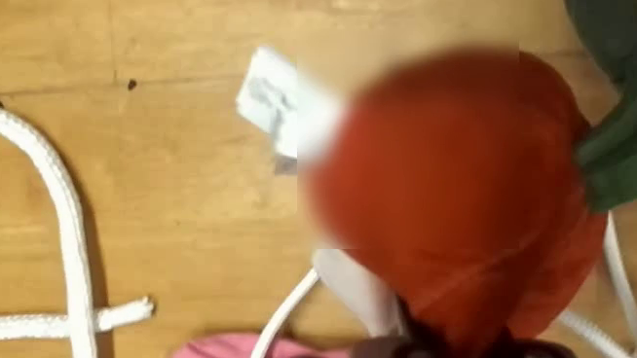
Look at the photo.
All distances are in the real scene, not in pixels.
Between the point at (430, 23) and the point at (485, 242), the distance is 245 millimeters.
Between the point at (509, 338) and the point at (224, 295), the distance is 288 millimeters.
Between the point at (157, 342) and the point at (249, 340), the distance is 61 millimeters.
